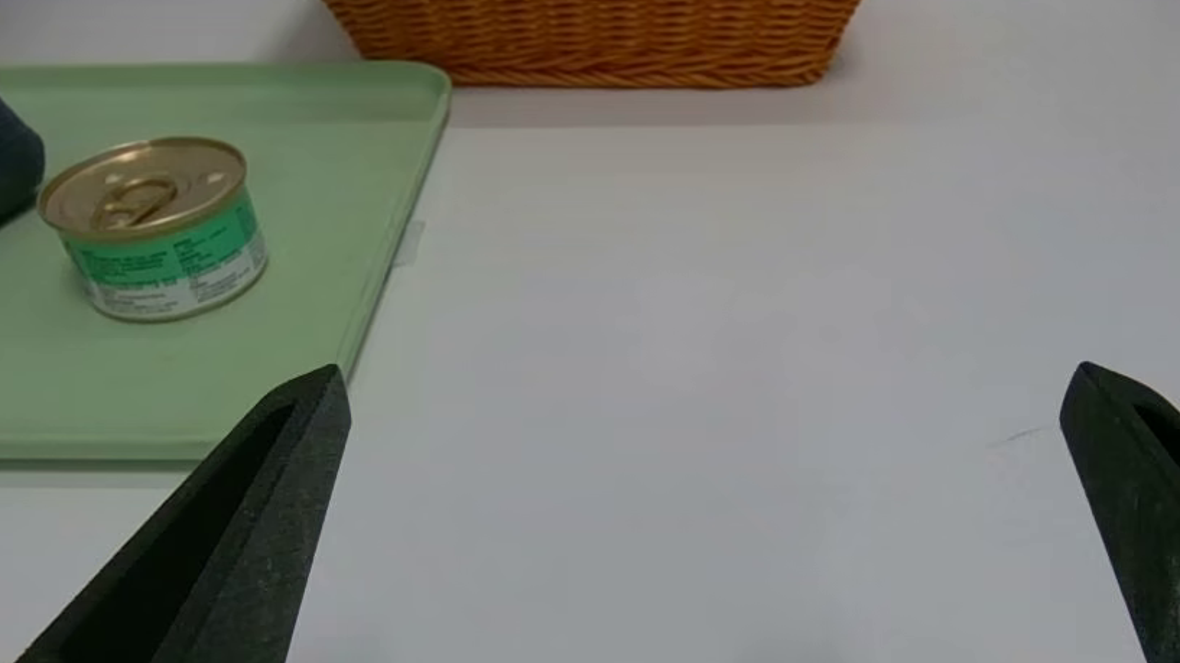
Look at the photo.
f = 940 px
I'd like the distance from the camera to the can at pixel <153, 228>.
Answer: Around 288mm.
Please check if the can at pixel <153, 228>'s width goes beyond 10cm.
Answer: No.
